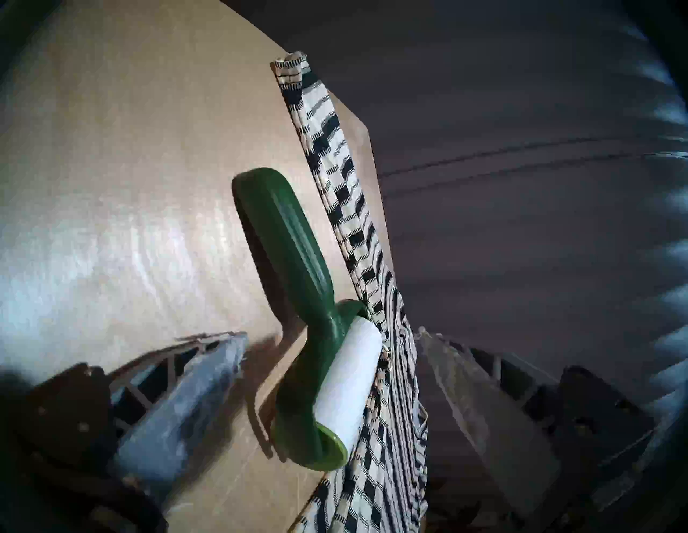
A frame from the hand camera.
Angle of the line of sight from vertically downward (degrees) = 68 degrees
